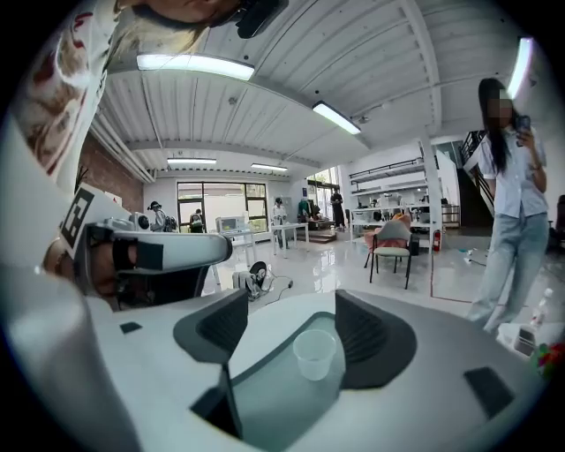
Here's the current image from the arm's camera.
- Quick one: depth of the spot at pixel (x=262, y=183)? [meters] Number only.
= 5.74
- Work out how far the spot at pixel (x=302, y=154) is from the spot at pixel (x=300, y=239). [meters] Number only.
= 3.12
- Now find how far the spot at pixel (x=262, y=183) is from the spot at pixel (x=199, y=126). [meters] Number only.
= 3.77
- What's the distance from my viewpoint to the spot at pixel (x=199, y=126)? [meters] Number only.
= 2.03
